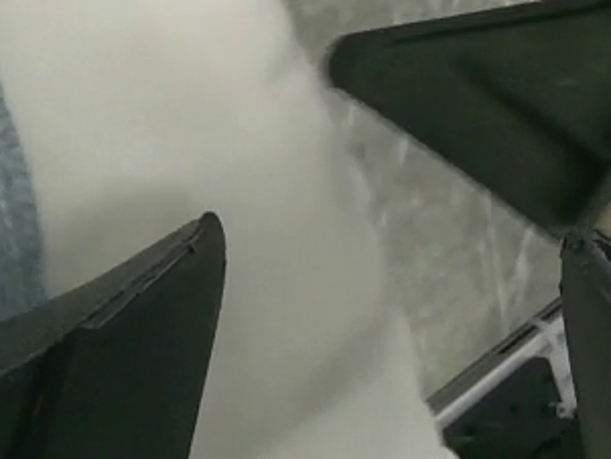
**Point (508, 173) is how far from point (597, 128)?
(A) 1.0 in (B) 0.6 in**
(A) 1.0 in

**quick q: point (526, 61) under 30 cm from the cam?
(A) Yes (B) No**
(A) Yes

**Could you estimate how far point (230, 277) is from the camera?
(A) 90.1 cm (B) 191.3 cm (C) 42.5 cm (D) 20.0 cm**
(D) 20.0 cm

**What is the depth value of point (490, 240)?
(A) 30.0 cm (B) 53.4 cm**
(B) 53.4 cm

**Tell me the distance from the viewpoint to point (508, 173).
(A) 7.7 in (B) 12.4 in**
(A) 7.7 in

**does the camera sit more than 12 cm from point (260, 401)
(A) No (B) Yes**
(B) Yes

